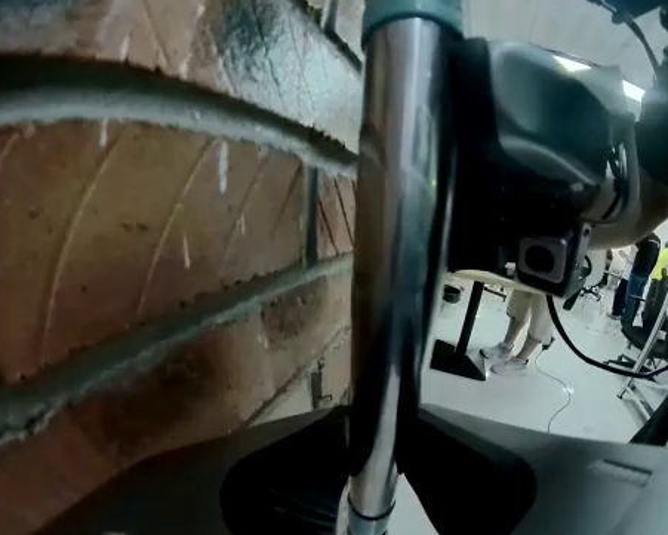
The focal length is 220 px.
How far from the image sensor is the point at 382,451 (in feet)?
0.227

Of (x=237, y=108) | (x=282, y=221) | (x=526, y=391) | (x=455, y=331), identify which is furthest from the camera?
(x=455, y=331)

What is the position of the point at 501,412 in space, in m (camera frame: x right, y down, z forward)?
(1.003, 0.887, 0.955)

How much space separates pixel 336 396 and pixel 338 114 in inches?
8.13

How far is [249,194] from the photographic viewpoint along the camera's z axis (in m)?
0.077

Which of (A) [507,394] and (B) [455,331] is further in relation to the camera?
(B) [455,331]

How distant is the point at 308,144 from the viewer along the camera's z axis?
9.9 cm

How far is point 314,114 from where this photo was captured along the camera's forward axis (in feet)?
0.316

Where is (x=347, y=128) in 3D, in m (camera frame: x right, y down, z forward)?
(0.006, -0.083, 0.123)

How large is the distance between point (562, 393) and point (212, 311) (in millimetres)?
2059

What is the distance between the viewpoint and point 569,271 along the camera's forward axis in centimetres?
8.1

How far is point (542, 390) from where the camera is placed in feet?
3.331

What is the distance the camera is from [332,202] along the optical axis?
126mm

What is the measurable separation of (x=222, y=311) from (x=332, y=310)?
0.086m

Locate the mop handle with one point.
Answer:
(397, 285)

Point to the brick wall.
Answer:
(123, 209)

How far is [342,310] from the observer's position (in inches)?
6.46

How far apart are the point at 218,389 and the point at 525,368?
1.992 meters

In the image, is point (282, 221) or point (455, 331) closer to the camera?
point (282, 221)
